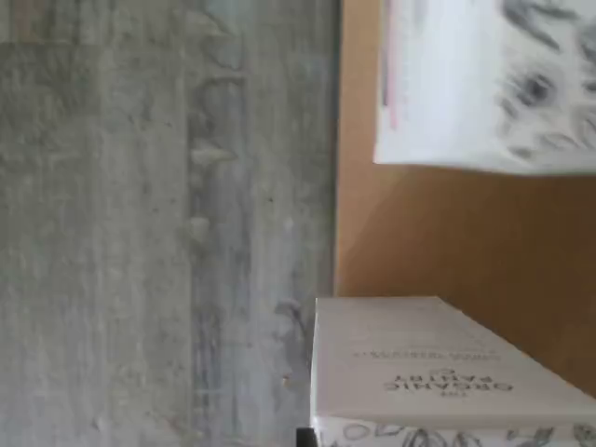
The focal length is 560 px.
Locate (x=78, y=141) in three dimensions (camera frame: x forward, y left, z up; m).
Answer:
(0.366, 0.147, 0.060)

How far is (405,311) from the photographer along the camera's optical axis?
0.259m

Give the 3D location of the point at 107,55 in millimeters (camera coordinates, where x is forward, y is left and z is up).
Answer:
(361, 127, 114)

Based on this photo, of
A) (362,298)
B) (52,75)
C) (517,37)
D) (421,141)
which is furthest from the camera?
(52,75)

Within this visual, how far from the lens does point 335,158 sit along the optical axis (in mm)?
376

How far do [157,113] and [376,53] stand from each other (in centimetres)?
15.1

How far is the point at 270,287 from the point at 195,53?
16.1 cm

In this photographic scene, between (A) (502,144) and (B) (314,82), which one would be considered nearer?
(A) (502,144)

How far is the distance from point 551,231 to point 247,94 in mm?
204

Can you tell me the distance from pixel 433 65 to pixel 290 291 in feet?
0.773

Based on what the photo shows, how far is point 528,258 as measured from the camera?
309 millimetres

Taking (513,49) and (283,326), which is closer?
(513,49)

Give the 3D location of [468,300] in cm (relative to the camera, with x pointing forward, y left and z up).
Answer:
(31.3, -9.1, -3.7)

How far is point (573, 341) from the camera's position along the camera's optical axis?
1.028 ft

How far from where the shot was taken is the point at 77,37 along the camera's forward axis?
0.359m

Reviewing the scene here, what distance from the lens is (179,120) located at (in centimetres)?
36.8

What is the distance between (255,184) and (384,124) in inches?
5.05

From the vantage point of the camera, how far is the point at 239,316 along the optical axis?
1.265ft

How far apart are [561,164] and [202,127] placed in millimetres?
276

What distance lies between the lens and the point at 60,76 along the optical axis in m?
0.361

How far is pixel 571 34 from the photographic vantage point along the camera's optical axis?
118 mm

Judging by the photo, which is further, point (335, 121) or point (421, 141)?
point (335, 121)

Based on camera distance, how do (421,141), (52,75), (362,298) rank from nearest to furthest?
(421,141)
(362,298)
(52,75)
